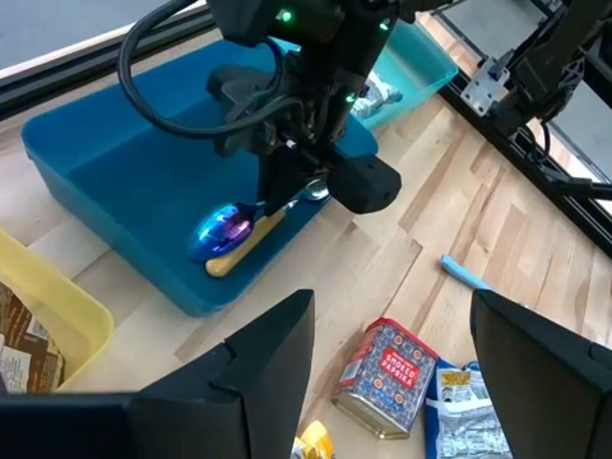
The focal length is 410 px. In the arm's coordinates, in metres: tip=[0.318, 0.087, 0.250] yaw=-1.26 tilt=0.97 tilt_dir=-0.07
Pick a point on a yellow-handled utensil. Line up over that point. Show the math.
Yellow-handled utensil: pixel (244, 249)
Where the gripper would land: (209, 412)
Gap right in the image ≈ 0.004 m
Gap up in the image ≈ 0.134 m
Image right, in the arm's axes = (cos(yaw), sin(yaw)) = (cos(-1.26), sin(-1.26)) = (0.306, -0.952)
Image up, in the arm's axes = (-sin(yaw), cos(yaw)) = (0.952, 0.306)
Move = gap right · image right + gap up · image up = 0.004 · (0.306, -0.952) + 0.134 · (0.952, 0.306) = (0.129, 0.037) m
Goal = tip + move = (0.318, 0.087) + (0.129, 0.037) = (0.447, 0.124) m
Length of the move = √(0.129² + 0.037²) = 0.134 m
Already lined up (within 0.02 m)? 0.134 ≥ 0.02, so no
